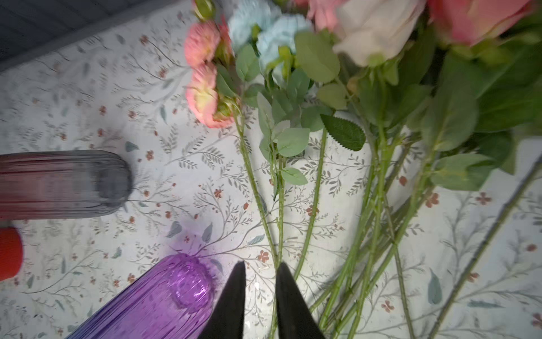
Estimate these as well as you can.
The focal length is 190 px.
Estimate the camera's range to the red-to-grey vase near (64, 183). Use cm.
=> Somewhere near 24.5cm.
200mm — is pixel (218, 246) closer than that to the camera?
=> No.
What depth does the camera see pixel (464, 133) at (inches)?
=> Roughly 6.0in from the viewpoint.
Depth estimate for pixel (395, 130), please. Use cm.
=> Estimated at 18.7cm.
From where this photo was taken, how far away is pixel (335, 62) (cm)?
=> About 19.5cm.
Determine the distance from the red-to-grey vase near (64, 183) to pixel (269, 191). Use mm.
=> I'd say 267mm.
